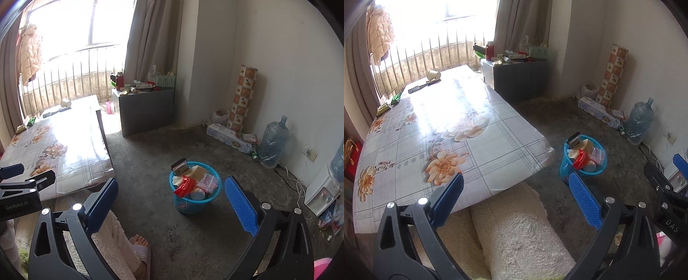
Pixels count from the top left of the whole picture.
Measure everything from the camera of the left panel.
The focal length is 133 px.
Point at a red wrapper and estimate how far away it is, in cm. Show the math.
Location: (185, 186)
Edge pixels: (180, 198), (190, 178)
Size in pixels = √((190 - 180)² + (198 - 178)²) = 22 px
Physical size ≈ 9.6 cm
Distance from the camera = focal length · physical size / size in pixels = 133 · 9.6 / 22 = 58.0 cm
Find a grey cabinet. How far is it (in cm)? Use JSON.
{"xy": [146, 109], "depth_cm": 121.4}
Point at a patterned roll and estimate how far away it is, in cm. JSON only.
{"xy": [241, 98], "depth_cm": 112.2}
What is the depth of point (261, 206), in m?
0.06
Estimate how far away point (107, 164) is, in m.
0.29
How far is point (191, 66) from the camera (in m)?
1.10
